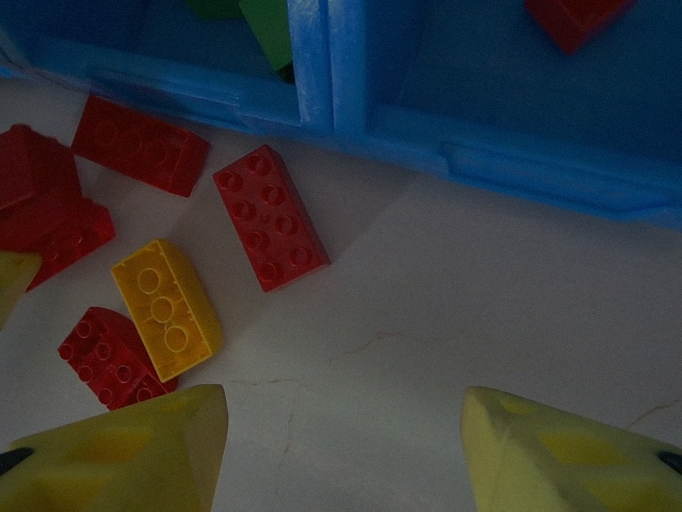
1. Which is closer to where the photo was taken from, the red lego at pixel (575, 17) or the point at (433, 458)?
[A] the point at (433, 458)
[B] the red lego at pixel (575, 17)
B
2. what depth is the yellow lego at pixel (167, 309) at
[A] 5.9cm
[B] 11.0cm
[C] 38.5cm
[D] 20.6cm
D
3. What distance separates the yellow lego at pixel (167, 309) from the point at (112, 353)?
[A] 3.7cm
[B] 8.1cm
A
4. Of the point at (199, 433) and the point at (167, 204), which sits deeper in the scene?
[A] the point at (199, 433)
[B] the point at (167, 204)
B
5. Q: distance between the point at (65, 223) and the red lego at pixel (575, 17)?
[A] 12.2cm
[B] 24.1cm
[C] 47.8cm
B
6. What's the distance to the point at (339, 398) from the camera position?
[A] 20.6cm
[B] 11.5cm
A
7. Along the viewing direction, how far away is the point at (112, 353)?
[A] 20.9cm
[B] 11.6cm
A
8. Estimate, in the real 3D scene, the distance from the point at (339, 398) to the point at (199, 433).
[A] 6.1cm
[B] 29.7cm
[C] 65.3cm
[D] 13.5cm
D
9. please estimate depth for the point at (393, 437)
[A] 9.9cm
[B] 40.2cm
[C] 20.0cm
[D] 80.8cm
C
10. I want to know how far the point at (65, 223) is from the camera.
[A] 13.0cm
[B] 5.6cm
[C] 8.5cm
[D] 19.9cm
D
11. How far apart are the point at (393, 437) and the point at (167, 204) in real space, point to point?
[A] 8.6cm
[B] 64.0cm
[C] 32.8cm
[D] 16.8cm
D
